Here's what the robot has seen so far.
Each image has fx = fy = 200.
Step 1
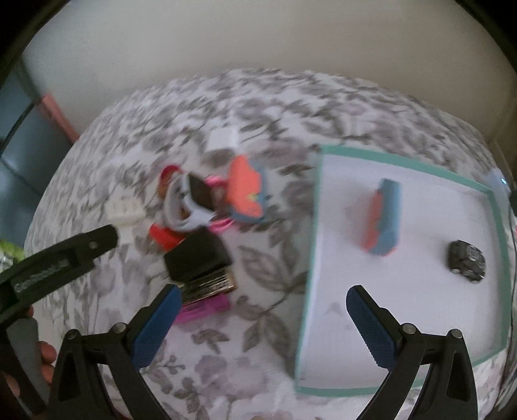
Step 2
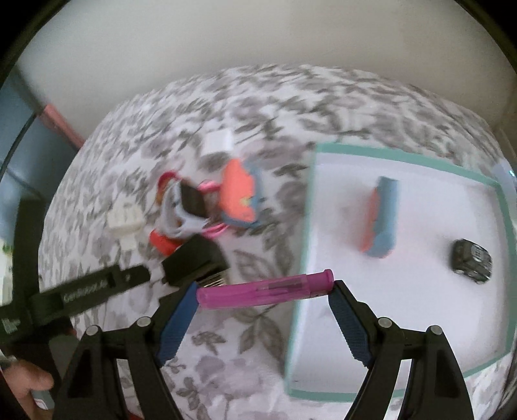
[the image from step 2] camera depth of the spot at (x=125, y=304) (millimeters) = 195
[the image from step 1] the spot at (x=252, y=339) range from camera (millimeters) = 154
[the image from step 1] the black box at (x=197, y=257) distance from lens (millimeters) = 151
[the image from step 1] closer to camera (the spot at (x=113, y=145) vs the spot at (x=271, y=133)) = spot at (x=271, y=133)
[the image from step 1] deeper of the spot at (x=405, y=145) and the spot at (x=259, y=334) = spot at (x=405, y=145)
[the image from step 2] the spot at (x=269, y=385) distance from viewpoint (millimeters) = 137
